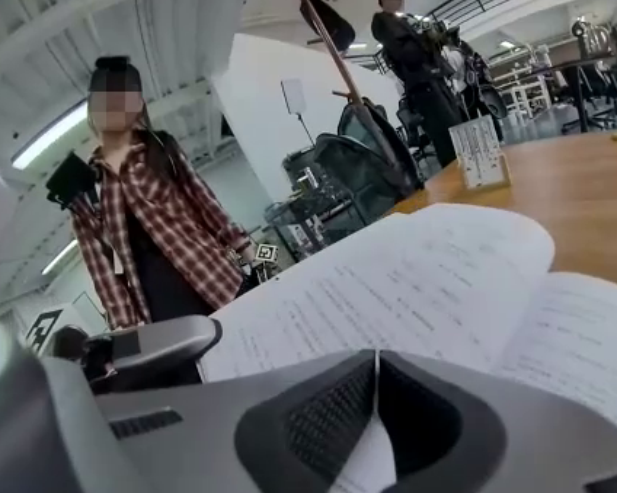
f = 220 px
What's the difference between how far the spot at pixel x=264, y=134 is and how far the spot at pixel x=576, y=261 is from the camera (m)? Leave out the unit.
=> 2.85
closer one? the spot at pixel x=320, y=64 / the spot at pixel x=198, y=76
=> spot at pixel x=198, y=76
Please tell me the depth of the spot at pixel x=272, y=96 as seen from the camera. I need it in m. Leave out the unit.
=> 2.96
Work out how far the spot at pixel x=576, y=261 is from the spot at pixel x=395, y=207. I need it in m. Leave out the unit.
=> 0.46
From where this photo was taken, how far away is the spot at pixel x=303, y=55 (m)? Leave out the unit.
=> 3.15
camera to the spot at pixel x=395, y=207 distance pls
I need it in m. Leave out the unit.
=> 0.55
